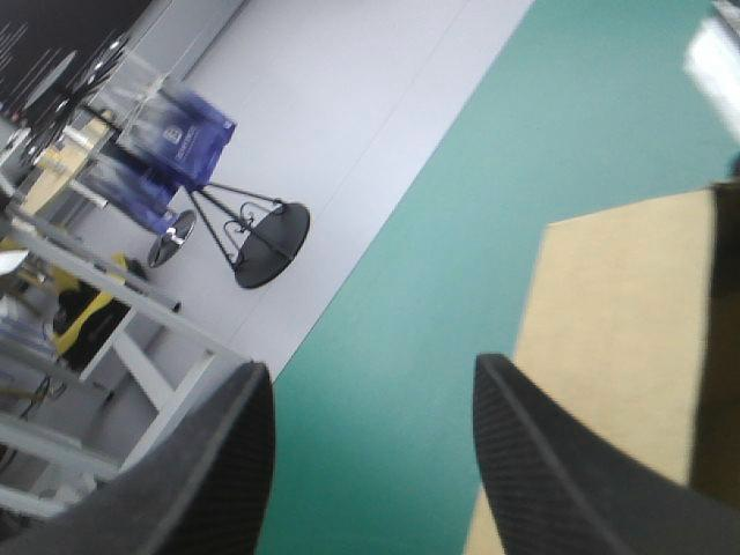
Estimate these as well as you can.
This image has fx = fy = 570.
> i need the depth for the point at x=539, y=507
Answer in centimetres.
Estimated at 8.0 centimetres.
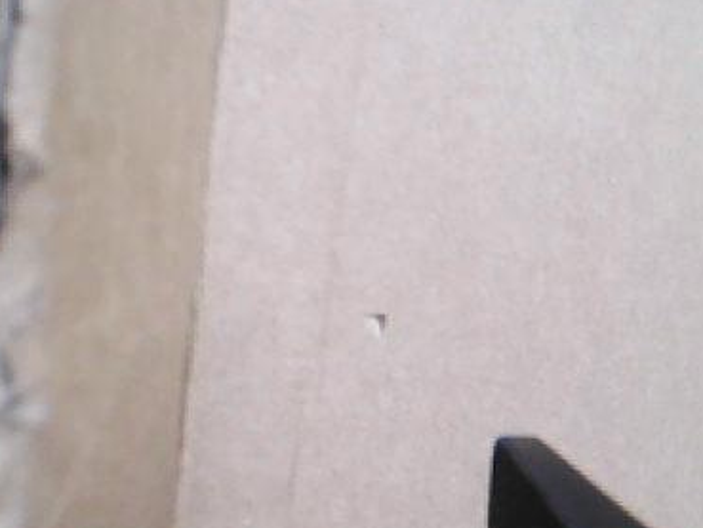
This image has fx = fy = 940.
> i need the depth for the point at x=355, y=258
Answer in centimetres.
Estimated at 19.2 centimetres.
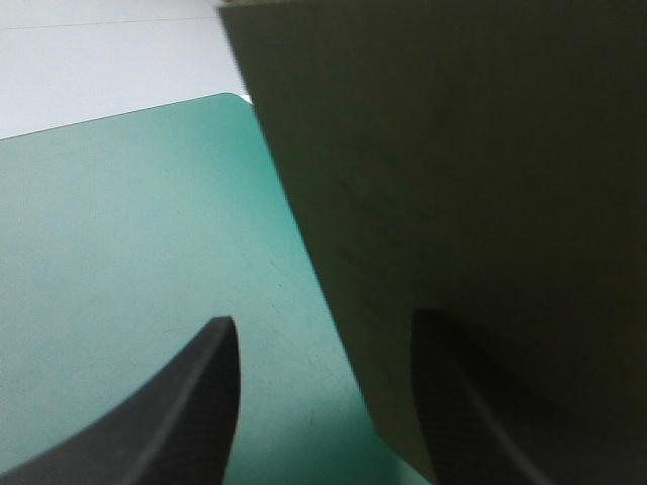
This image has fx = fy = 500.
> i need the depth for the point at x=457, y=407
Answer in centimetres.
Estimated at 8.6 centimetres.
